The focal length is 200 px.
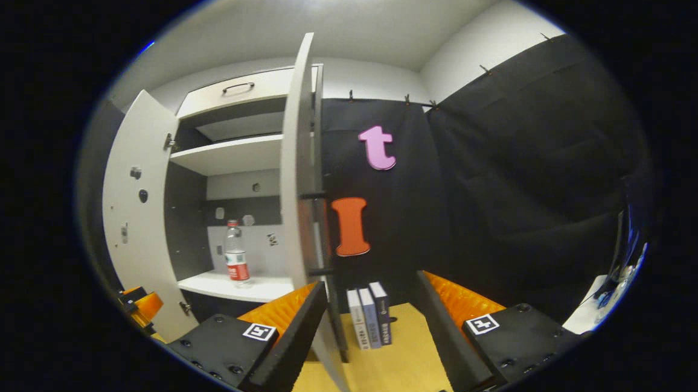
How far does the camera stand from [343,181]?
2.910ft

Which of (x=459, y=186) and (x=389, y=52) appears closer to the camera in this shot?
(x=459, y=186)

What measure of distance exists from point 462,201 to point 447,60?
5.385 feet

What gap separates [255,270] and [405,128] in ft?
3.502

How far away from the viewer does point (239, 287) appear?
45.1 cm

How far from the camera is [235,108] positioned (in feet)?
1.561

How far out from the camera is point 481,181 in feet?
2.443

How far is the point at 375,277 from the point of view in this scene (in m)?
0.835

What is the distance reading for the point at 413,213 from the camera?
885mm

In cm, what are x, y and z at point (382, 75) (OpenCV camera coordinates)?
(31.0, -137.6, 156.1)

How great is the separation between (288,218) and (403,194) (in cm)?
78.8

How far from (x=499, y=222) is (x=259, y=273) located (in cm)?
102.5

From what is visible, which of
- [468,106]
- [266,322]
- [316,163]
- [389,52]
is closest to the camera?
[266,322]

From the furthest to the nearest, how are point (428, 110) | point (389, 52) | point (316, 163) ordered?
point (389, 52)
point (428, 110)
point (316, 163)

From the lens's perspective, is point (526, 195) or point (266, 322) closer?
point (266, 322)

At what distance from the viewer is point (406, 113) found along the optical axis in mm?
1003

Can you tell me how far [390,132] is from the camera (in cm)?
95.5

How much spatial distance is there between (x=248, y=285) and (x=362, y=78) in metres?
1.943

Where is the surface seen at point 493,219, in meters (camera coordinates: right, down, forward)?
(0.642, 0.119, 0.682)

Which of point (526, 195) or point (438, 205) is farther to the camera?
point (438, 205)

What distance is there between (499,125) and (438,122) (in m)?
0.413

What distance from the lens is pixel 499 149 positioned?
2.103 feet

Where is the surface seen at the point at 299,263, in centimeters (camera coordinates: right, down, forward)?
(-4.9, 7.3, 17.0)
